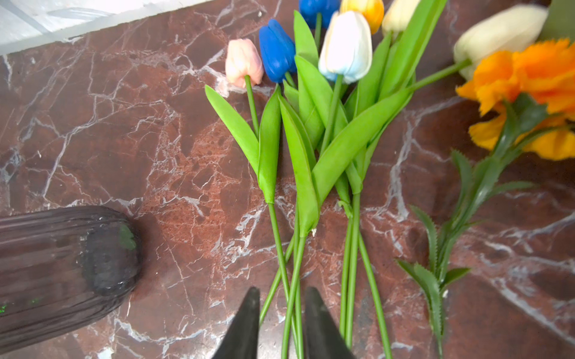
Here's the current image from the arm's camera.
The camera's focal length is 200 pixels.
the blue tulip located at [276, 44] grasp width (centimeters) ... 3
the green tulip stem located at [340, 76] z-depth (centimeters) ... 15
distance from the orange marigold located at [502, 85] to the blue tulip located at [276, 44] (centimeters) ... 15
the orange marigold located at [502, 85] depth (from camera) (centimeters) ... 12
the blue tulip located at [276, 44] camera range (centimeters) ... 17
